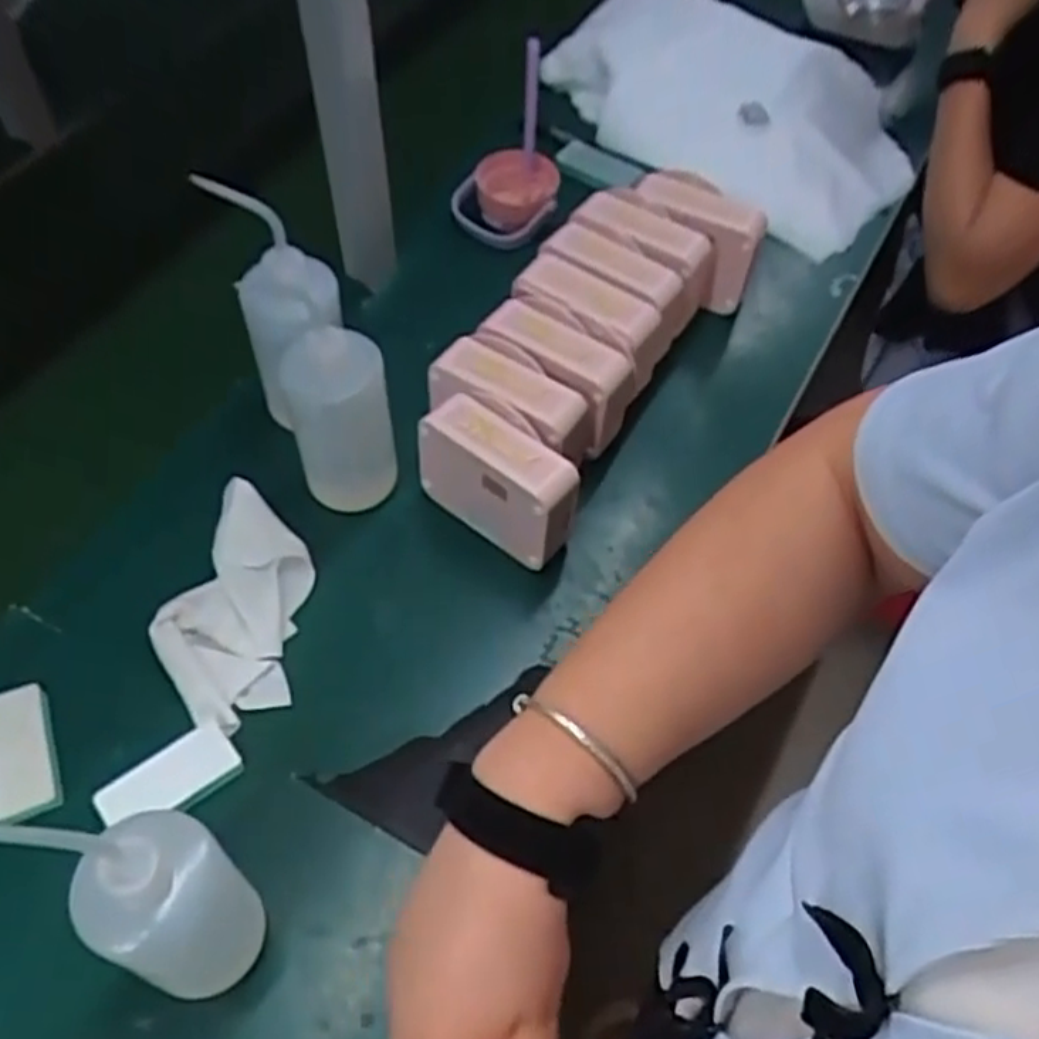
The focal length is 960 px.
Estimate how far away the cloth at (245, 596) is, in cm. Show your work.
Endpoints: (293, 532), (191, 721)
Real size ≈ 16.4 cm
Size in the image = sqrt((293 - 191)^2 + (721 - 532)^2) = 215 px
Distance = focal length * real size / size in the image = 960 * 16.4 / 215 = 73.2 cm
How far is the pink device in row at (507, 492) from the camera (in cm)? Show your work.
Endpoints: (418, 423), (569, 530)
Real size ≈ 14.4 cm
Size in the image = sqrt((569 - 418)^2 + (530 - 423)^2) = 185 px
Distance = focal length * real size / size in the image = 960 * 14.4 / 185 = 74.7 cm
